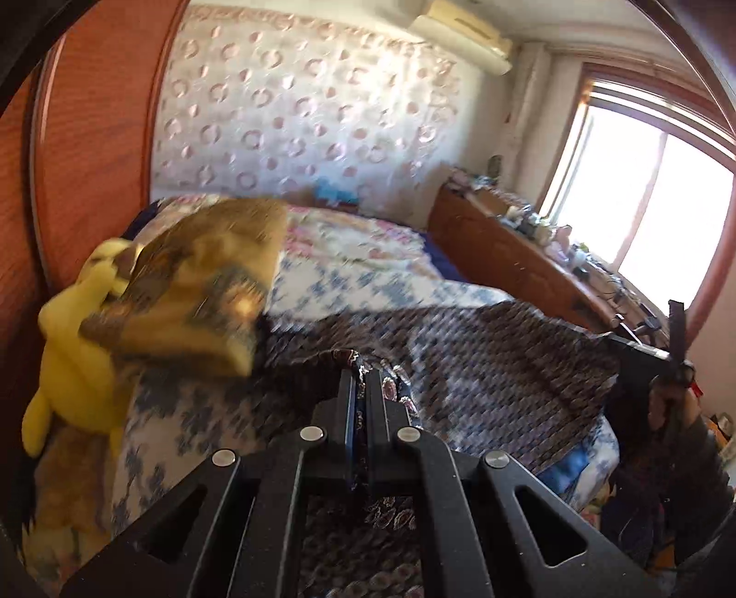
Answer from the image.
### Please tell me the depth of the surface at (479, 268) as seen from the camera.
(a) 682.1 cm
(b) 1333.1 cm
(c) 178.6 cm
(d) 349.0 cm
(c) 178.6 cm

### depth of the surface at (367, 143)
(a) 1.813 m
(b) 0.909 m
(a) 1.813 m

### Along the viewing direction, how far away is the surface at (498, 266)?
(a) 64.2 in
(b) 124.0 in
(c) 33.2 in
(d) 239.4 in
(a) 64.2 in

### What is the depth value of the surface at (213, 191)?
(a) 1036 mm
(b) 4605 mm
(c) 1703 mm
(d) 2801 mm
(c) 1703 mm

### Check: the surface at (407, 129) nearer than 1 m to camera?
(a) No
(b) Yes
(a) No

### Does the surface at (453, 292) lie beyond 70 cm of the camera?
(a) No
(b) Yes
(a) No

